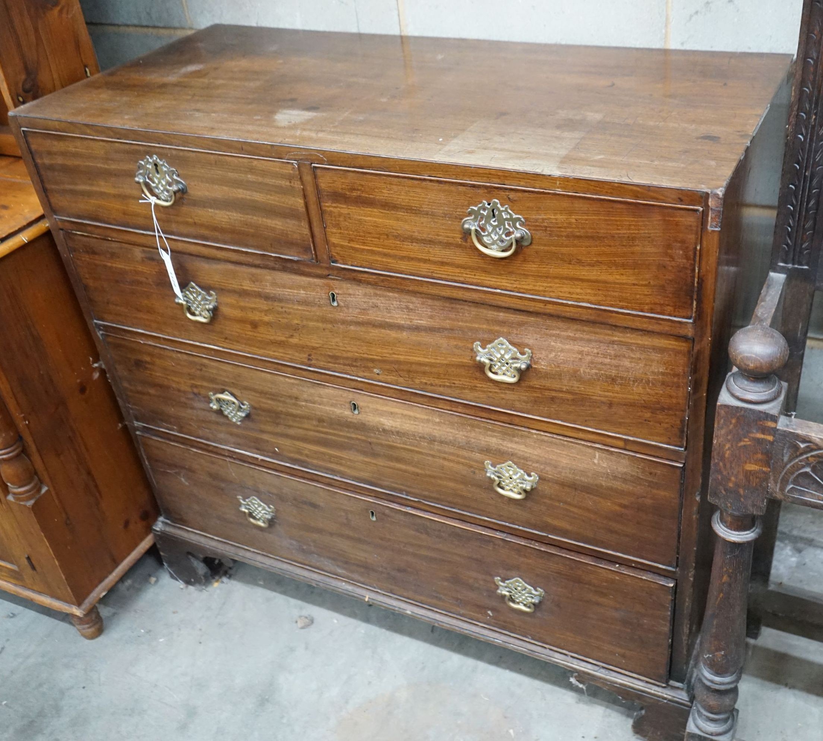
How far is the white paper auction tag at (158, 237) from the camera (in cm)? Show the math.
Edge pixels: (145, 195), (185, 302)
True span ~ 18.2 cm
Apparent span = sqrt((185 - 145)**2 + (302 - 195)**2) = 114 px
Focal length ~ 880 px
Distance = focal length * true span / apparent span = 880 * 18.2 / 114 = 140.5 cm
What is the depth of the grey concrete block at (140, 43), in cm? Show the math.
Edge pixels: (87, 24), (194, 30)
True span ~ 23.4 cm
Apparent span = sqrt((194 - 87)**2 + (30 - 24)**2) = 107 px
Distance = focal length * true span / apparent span = 880 * 23.4 / 107 = 192.4 cm
